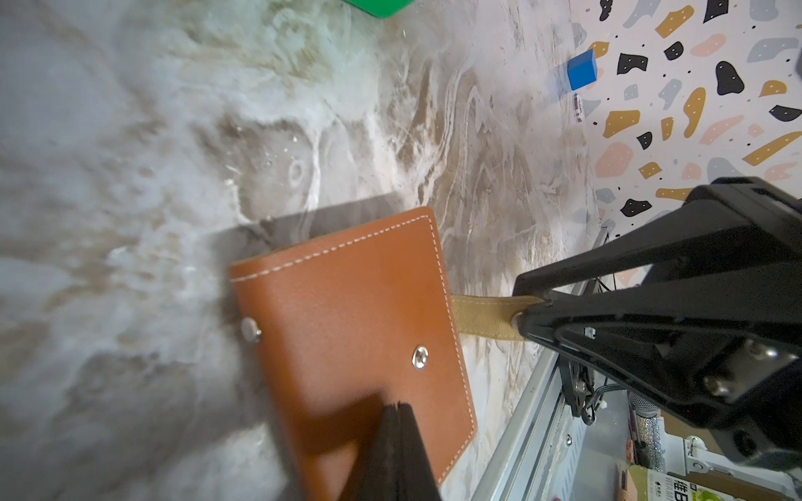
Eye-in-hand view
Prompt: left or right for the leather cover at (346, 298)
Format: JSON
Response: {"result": "left"}

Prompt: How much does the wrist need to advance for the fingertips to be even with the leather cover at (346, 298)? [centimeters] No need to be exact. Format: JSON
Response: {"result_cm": 1}

